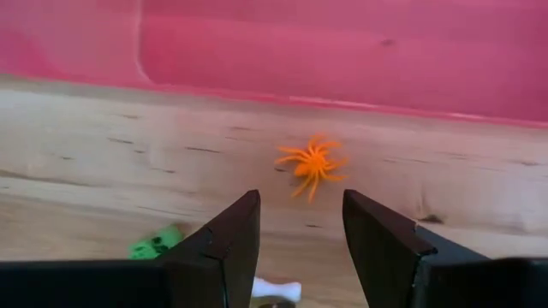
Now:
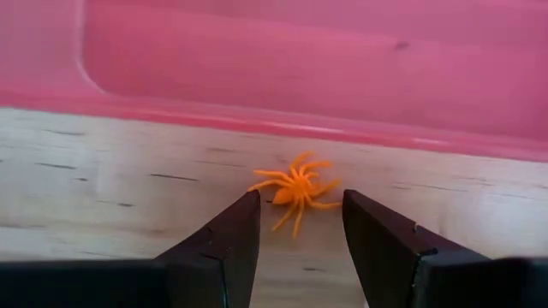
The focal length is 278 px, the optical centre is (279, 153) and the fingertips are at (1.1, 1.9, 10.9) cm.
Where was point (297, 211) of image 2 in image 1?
[312, 182]
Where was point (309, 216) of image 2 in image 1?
[322, 186]
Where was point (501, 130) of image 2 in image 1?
[482, 110]
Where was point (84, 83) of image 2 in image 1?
[137, 74]
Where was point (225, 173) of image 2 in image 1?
[254, 148]
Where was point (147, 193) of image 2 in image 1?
[190, 163]
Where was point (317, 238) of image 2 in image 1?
[329, 203]
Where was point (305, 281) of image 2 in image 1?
[318, 238]
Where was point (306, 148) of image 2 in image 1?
[319, 128]
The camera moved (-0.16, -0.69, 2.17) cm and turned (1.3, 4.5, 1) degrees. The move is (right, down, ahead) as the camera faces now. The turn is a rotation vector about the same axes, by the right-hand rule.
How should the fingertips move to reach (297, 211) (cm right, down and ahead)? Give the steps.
Same point in image 1: (312, 182)
Lens distortion: small
Corrected for the turn = (312, 182) rotated by (-1.3, -4.5, -1) degrees = (291, 188)
Shift in y = 188 − 211 = -23 px
Pixels from centre = 188 − 153 = 35 px
Depth = (focal length × move down − pixels from centre × move ahead) ÷ shift = (278 × (-0.69) − 35 × 2.17) ÷ (-23) = (-191.82 − 75.95) ÷ (-23) = -267.77 ÷ (-23) = 11.6 cm
Right of the camera = (x − centre x) × depth ÷ focal length = (297 − 279) × 11.6 ÷ 278 = 0.8 cm
Down from the camera = (y − centre y) × depth ÷ focal length = (211 − 153) × 11.6 ÷ 278 = 2.4 cm
Offset = (right, down, depth) − fingertips = (0.8, 2.4, 11.6) − (1.1, 1.9, 10.9) = (-0.3, 0.5, 0.7) cm
If I closed now, would that point be between the fingertips? maybe
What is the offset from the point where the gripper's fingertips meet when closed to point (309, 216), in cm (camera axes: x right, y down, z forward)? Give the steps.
Same point in image 1: (322, 186)
Lens distortion: small
Corrected for the turn = (322, 186) rotated by (-1.3, -4.5, -1) degrees = (301, 192)
Shift in y = 192 − 216 = -24 px
Pixels from centre = 192 − 153 = 39 px
Depth = (focal length × move down − pixels from centre × move ahead) ÷ shift = (278 × (-0.69) − 39 × 2.17) ÷ (-24) = (-191.82 − 84.63) ÷ (-24) = -276.45 ÷ (-24) = 11.5 cm
Right of the camera = (x − centre x) × depth ÷ focal length = (309 − 279) × 11.5 ÷ 278 = 1.2 cm
Down from the camera = (y − centre y) × depth ÷ focal length = (216 − 153) × 11.5 ÷ 278 = 2.6 cm
Offset = (right, down, depth) − fingertips = (1.2, 2.6, 11.5) − (1.1, 1.9, 10.9) = (0.1, 0.7, 0.6) cm
If I closed now, would that point be between the fingertips? yes
